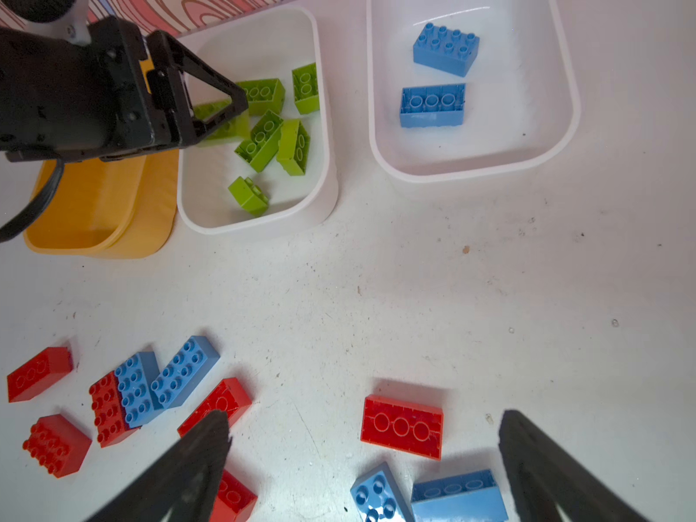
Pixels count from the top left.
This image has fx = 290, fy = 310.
In the left-right direction, the red lego at (416, 423) is displaced from the claw by 46 mm right.
In the photo, the light blue brick at (465, 497) is found to the right of the gripper.
For the tool tip to get to the lime green brick at (294, 145), move it 68 mm left, 47 mm up and 272 mm forward.
Moving straight along its axis, the tool tip reaches the level of the red lego at (416, 423) after 92 mm.
The fingertips would come level with the light blue brick at (465, 497) after a forward move of 51 mm.
